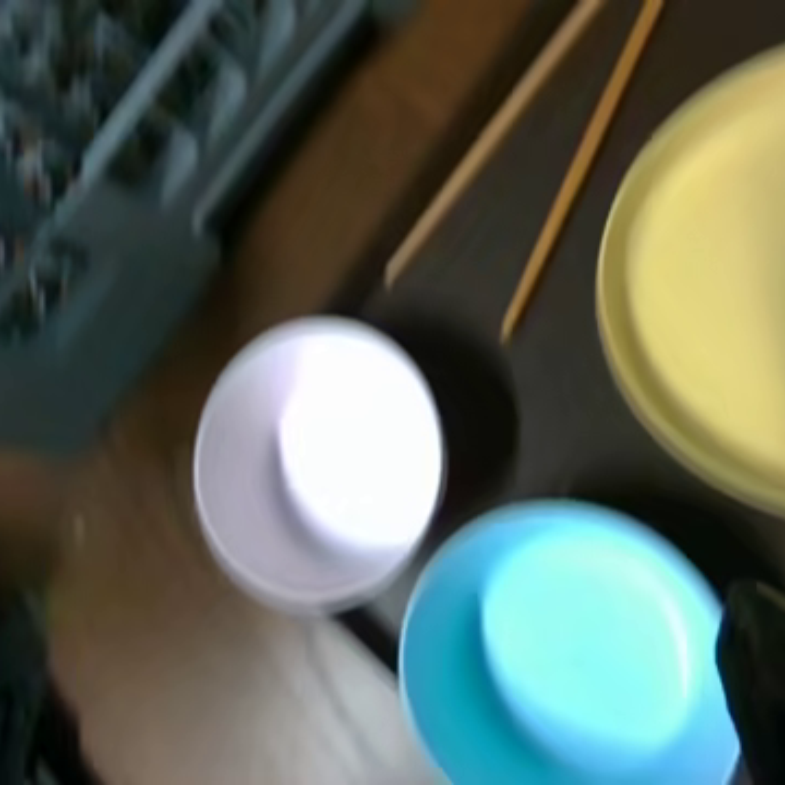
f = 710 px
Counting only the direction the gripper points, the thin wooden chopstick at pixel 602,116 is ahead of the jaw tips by 10.7 inches.
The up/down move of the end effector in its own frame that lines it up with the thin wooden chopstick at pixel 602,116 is 2.0 inches up.
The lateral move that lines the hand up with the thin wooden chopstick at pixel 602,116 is 4.2 inches to the right.
